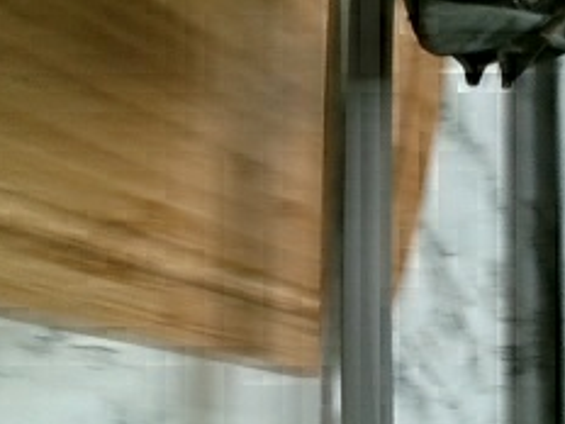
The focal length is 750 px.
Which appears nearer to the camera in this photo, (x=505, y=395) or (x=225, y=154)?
(x=225, y=154)

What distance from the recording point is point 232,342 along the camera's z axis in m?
0.21

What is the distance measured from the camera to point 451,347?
0.30 meters

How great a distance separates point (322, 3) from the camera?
24.0 cm

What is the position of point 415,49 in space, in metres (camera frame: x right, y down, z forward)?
(0.048, -0.059, 0.269)

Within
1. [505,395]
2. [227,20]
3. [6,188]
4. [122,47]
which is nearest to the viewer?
[6,188]

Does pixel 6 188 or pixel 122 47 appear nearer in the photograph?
pixel 6 188

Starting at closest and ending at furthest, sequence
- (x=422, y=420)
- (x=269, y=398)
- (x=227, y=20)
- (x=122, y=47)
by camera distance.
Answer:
1. (x=122, y=47)
2. (x=227, y=20)
3. (x=269, y=398)
4. (x=422, y=420)

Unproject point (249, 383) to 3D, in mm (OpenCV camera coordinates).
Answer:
(-10, 52, 230)

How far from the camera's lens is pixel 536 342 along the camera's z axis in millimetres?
328

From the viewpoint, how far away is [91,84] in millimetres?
185

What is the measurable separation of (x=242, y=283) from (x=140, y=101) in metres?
0.06

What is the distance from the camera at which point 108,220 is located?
18.5 cm

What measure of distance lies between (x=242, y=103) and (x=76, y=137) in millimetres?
51

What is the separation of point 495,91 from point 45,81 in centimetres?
22.4

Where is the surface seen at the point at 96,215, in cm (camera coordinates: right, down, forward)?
(-4.4, 0.1, 18.3)

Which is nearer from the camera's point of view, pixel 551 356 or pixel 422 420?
pixel 422 420

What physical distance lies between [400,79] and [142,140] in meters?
0.11

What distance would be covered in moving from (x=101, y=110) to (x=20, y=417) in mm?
75

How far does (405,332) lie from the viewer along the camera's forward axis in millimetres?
281

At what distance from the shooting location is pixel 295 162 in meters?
0.23

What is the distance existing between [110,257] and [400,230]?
107 mm

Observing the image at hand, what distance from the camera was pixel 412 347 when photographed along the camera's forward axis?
0.924 feet
